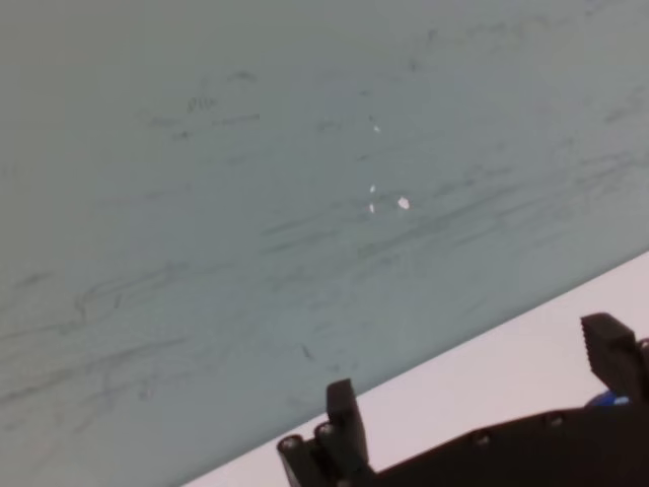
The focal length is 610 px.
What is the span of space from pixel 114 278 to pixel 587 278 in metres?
0.386

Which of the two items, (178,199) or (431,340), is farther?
(431,340)

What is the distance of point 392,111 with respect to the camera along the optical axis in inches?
16.94

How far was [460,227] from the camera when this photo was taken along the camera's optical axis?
46.8cm

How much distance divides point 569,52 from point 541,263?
16.8 centimetres

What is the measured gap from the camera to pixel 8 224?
0.345 metres

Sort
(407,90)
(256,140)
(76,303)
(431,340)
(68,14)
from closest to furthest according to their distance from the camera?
(68,14) → (76,303) → (256,140) → (407,90) → (431,340)

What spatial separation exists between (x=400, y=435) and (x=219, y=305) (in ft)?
0.469

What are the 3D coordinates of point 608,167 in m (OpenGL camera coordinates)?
(0.234, 0.073, -0.519)

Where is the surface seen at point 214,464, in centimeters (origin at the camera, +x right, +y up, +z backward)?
(-8.0, -14.2, -41.6)

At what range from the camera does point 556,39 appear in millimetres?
477

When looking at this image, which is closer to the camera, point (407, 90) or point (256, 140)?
point (256, 140)

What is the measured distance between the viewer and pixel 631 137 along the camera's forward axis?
1.718 ft

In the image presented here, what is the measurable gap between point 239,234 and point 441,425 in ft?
0.581

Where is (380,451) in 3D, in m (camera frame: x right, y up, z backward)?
(0.030, -0.121, -0.376)

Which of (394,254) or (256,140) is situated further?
(394,254)

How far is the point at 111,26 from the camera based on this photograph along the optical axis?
1.150 feet

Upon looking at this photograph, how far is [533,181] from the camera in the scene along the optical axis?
19.25 inches

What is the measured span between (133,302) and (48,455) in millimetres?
104

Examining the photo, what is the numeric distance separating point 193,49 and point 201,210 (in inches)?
3.83

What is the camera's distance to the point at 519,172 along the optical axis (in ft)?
1.582

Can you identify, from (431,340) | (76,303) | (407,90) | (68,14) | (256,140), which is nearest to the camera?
(68,14)

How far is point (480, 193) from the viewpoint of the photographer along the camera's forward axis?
47.0 cm
